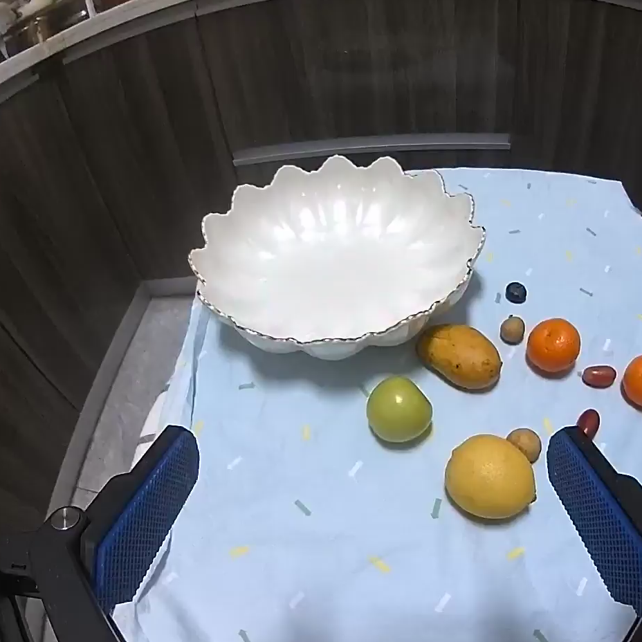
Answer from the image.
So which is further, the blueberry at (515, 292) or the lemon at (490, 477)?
The blueberry

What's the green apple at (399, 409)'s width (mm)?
46 millimeters

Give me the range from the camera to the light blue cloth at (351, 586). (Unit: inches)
9.4 inches

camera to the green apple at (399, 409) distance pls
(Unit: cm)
29.2 centimeters

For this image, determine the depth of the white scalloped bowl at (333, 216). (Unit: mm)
500 millimeters

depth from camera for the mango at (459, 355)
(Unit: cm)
33.2 centimeters

